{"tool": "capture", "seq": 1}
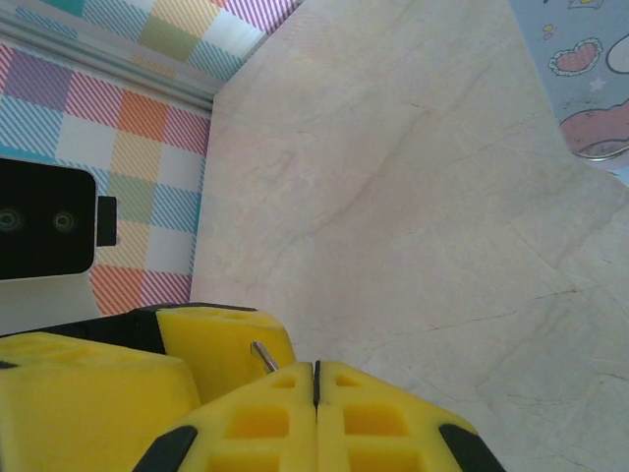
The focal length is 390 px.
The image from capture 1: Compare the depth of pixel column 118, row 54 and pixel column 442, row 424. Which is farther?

pixel column 118, row 54

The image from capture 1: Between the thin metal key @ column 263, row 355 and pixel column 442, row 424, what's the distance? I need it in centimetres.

6.6 cm

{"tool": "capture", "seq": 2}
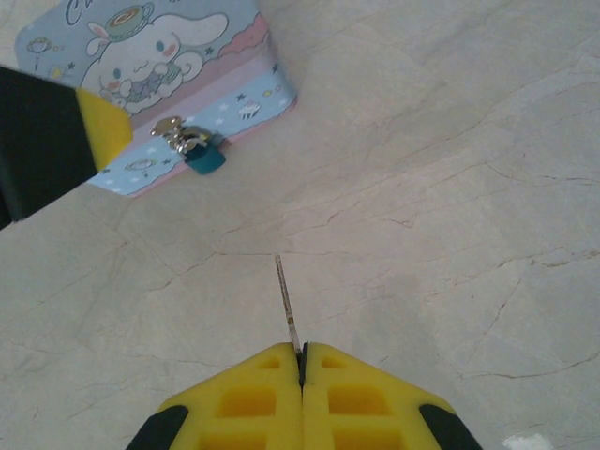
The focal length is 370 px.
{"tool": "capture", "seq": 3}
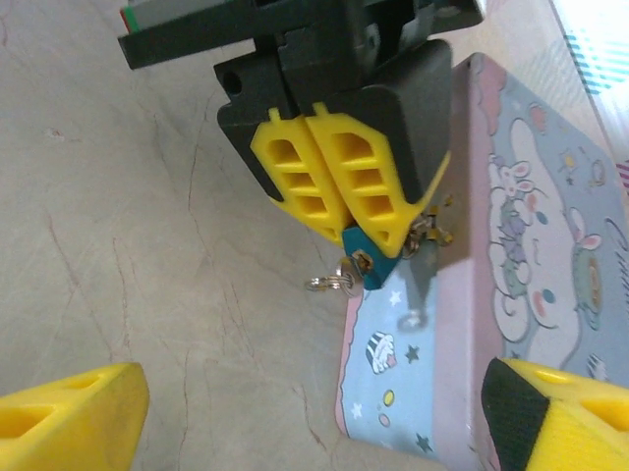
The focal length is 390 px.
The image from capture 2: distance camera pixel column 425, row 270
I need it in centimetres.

24.2 cm

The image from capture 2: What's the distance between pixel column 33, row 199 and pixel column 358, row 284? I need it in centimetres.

18.9 cm

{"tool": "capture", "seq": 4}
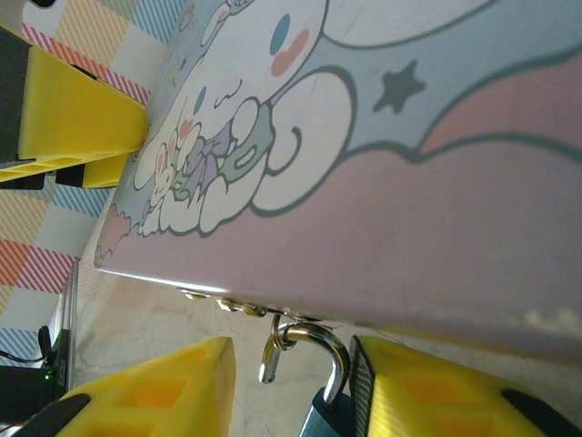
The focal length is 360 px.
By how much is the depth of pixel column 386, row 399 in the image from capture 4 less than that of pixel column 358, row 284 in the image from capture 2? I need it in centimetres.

19.0 cm

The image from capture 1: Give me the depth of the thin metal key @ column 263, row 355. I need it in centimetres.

11.8 cm

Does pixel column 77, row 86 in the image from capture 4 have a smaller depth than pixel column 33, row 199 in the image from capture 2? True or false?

true

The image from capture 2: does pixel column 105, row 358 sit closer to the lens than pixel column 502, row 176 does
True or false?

false

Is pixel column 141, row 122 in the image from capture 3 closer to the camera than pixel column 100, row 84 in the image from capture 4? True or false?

false

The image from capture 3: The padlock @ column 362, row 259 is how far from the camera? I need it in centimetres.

12.7 cm

